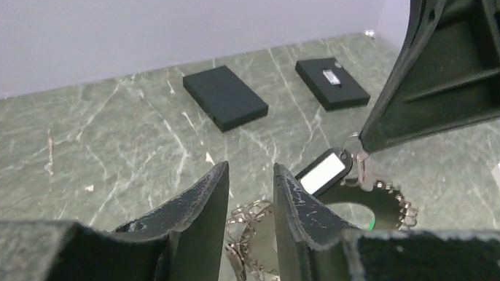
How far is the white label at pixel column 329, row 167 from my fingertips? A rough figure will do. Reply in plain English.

The fingertips are 0.08 m from the white label at pixel column 329, row 167.

